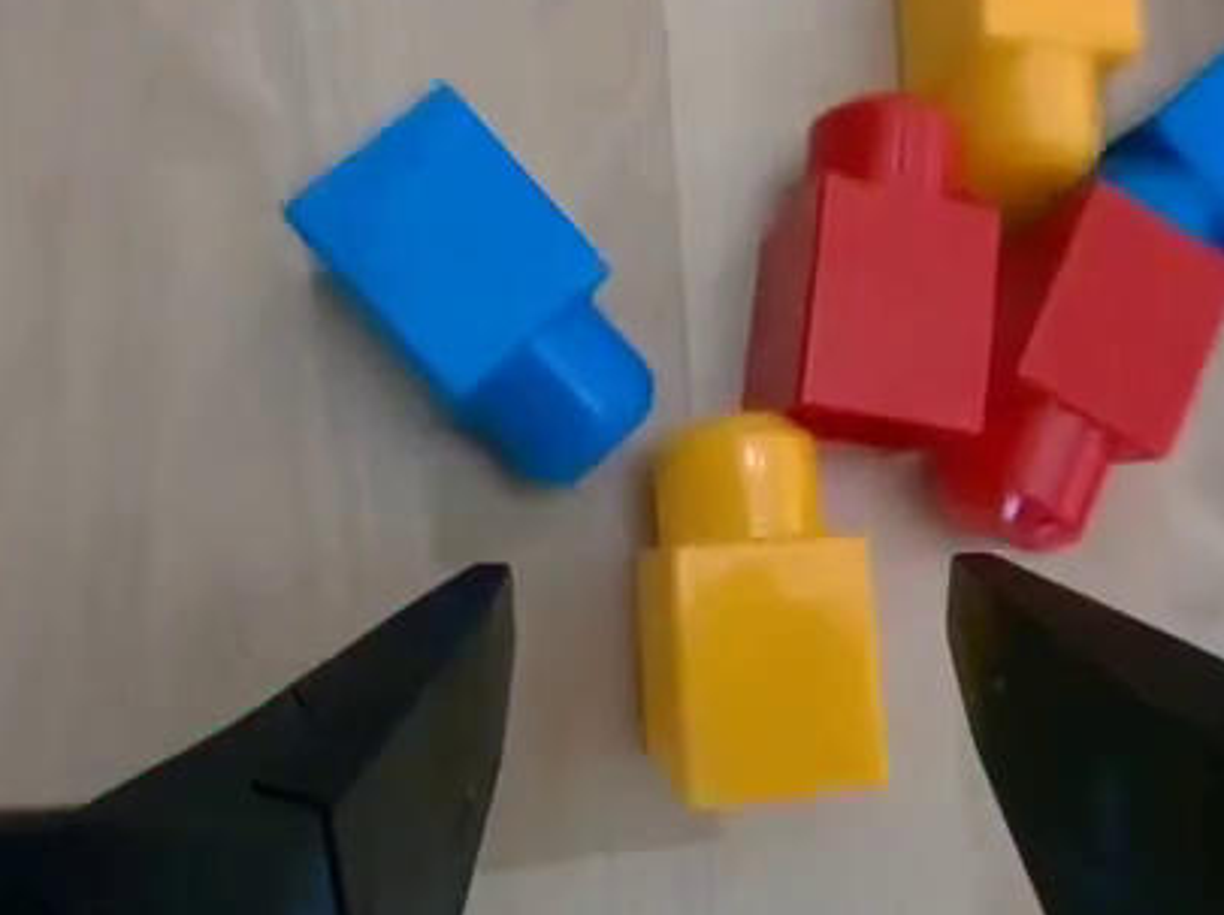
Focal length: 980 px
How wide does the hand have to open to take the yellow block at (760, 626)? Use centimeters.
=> It's about 3.8 cm across.
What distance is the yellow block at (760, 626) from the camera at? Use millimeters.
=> I'd estimate 142 mm.
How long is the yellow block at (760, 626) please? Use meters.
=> around 0.056 m
